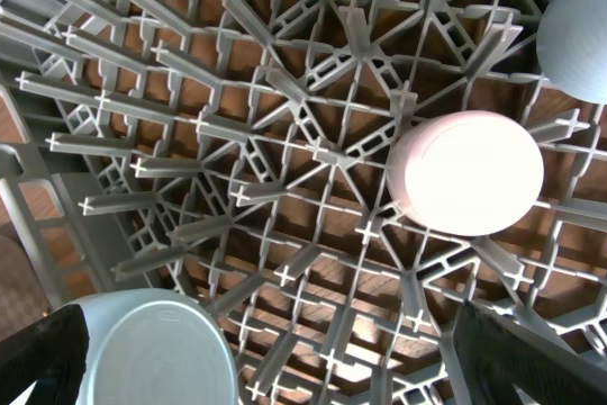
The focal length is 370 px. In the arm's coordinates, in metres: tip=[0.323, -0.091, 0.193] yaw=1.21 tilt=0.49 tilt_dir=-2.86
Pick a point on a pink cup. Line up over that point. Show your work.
Pink cup: at (467, 170)
Going straight down, the gripper lands at: (353, 236)
Offset right in the picture ≈ 0.061 m
Offset up in the picture ≈ 0.047 m
Picture right, in the arm's axes = (cos(yaw), sin(yaw)) = (cos(1.21), sin(1.21)) = (0.353, 0.936)
Picture up, in the arm's axes = (-sin(yaw), cos(yaw)) = (-0.936, 0.353)
Move = offset right × picture right + offset up × picture up = 0.061 × (0.353, 0.936) + 0.047 × (-0.936, 0.353) = (-0.022, 0.074) m
New position = tip + move = (0.323, -0.091) + (-0.022, 0.074) = (0.301, -0.017) m
Distance to move = √((-0.022)² + 0.074²) = 0.077 m
Lined up before the move (within 0.02 m)? 0.077 ≥ 0.02, so no
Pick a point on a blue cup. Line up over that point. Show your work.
Blue cup: at (592, 45)
Going straight down, the gripper lands at: (353, 236)
Offset right in the picture ≈ 0.112 m
Offset up in the picture ≈ 0.102 m
Picture right, in the arm's axes = (cos(yaw), sin(yaw)) = (cos(1.21), sin(1.21)) = (0.353, 0.936)
Picture up, in the arm's axes = (-sin(yaw), cos(yaw)) = (-0.936, 0.353)
Move = offset right × picture right + offset up × picture up = 0.112 × (0.353, 0.936) + 0.102 × (-0.936, 0.353) = (-0.056, 0.141) m
New position = tip + move = (0.323, -0.091) + (-0.056, 0.141) = (0.267, 0.050) m
Distance to move = √((-0.056)² + 0.141²) = 0.152 m
Lined up before the move (within 0.02 m)? 0.152 ≥ 0.02, so no
